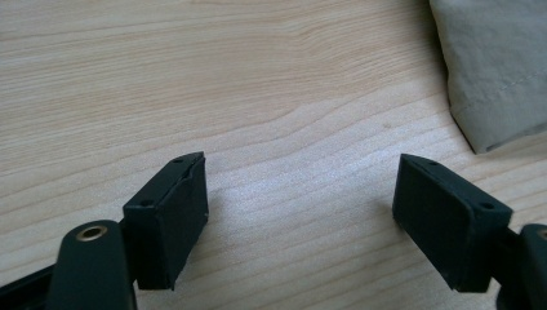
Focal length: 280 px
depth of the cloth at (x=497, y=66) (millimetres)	116
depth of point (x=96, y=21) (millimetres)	160
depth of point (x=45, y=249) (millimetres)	99
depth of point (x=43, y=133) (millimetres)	122
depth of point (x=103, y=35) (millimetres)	154
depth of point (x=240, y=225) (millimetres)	103
